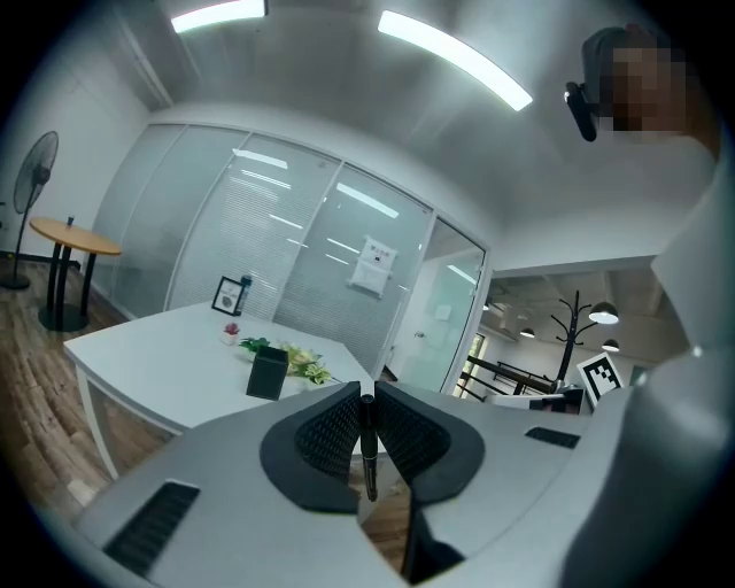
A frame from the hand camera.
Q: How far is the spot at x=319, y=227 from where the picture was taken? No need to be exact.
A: 148 centimeters.
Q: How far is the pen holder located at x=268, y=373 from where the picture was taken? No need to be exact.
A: 39 centimeters.
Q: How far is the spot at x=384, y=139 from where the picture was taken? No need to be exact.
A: 163 centimeters.
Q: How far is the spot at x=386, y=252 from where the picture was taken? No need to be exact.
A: 163 centimeters.
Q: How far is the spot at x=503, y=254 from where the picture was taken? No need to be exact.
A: 191 centimeters.
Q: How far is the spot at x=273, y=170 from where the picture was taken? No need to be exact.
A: 136 centimeters.
